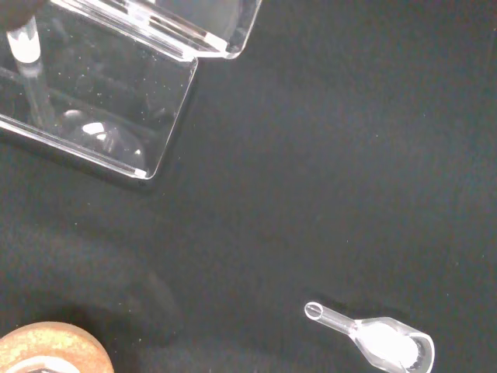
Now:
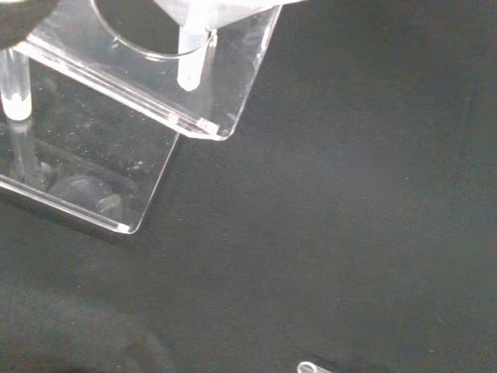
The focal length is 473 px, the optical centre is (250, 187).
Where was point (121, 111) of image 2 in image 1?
[134, 52]
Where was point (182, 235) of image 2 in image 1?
[200, 182]
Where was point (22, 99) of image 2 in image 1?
[30, 38]
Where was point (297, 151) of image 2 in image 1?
[321, 93]
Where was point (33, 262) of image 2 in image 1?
[50, 207]
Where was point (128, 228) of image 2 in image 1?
[145, 173]
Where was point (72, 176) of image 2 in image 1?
[86, 121]
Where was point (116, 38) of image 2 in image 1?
out of view
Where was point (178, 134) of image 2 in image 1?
[193, 76]
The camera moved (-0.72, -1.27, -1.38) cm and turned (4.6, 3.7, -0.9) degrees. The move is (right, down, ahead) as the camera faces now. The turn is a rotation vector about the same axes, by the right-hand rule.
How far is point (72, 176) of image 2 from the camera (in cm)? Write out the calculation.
Match in image 1: (86, 121)
Lens distortion: small
With the camera's turn undone = (86, 121) rotated by (-4.6, -3.7, 0.9) degrees = (53, 155)
Disparity in y = 155 - 176 = -21 px
Pixels from centre = 155 - 187 = -32 px
Depth = (focal length * move down - pixels from centre * move ahead) / disparity = (473 * (-1.27) - (-32) * (-1.38)) / (-21) = (-600.71 - 44.16) / (-21) = -644.87 / (-21) = 30.7 cm
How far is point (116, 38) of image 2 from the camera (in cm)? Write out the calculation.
Match in image 1: out of view, so can't triangulate
Depth by eye ~ 16.2 cm
